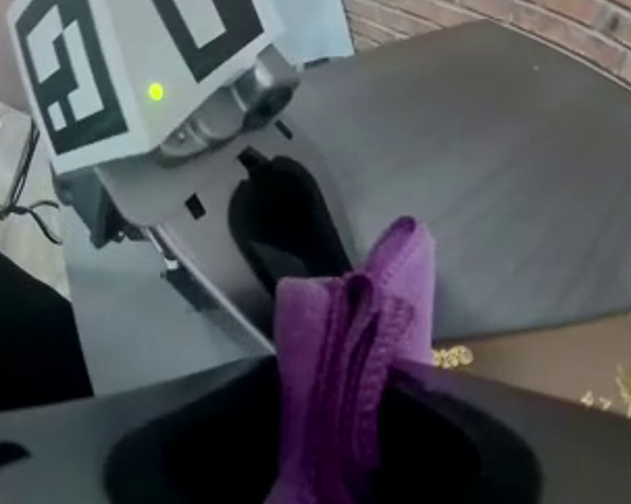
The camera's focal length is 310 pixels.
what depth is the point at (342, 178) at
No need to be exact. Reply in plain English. Somewhere near 272 mm.
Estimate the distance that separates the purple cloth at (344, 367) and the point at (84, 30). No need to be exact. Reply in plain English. approx 115 mm
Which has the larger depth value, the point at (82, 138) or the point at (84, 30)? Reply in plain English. The point at (82, 138) is the more distant one.
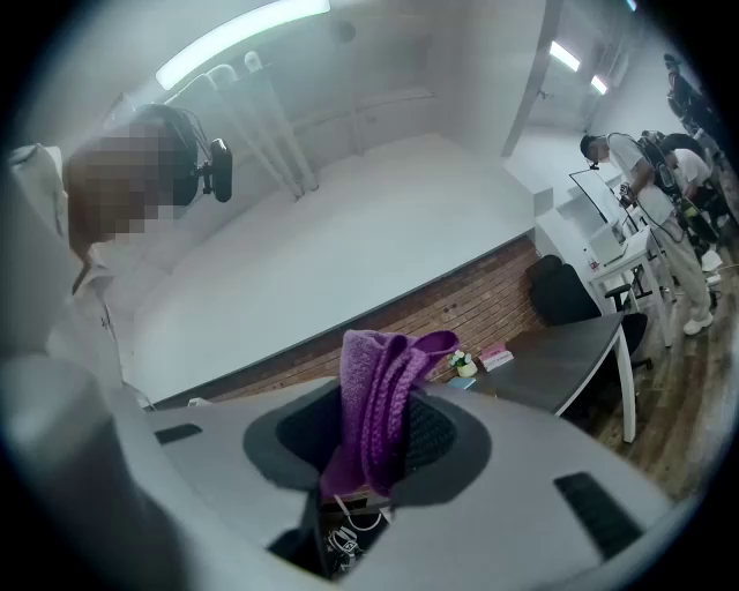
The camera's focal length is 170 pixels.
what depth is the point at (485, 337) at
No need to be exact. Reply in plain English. Somewhere near 1102 mm.
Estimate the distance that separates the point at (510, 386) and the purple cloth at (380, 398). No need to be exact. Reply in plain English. approx 842 mm
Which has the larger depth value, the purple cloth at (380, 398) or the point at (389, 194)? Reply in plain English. The point at (389, 194) is the more distant one.
